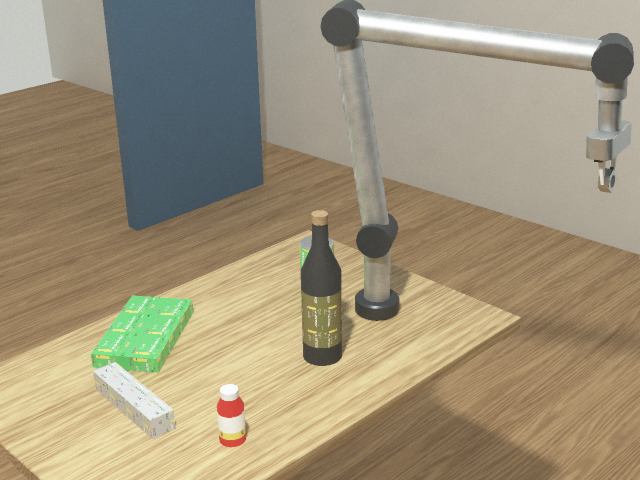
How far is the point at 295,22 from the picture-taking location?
4919 mm

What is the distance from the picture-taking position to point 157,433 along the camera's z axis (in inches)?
64.18

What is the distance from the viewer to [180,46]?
418.7 cm

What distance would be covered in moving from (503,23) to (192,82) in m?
1.391

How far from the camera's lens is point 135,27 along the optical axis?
3.994 metres

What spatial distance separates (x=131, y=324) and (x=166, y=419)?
1.094 feet

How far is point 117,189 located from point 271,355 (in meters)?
3.097

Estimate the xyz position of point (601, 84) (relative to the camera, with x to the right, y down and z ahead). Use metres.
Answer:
(0.492, -0.272, 1.671)

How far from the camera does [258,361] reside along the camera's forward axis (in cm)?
184.1

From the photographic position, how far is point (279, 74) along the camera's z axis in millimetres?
5126

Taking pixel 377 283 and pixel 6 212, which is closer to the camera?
pixel 377 283

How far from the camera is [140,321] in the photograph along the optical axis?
1925mm

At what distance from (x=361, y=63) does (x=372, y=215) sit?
0.992 feet

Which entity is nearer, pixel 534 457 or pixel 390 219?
pixel 390 219

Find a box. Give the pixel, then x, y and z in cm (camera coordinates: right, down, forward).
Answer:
(134, 400), at (-32.3, 27.9, 166.2)

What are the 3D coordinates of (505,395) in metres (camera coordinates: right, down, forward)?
(0.605, 0.507, 3.114)

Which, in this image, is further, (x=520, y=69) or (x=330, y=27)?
(x=520, y=69)

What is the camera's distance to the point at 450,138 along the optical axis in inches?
176.73
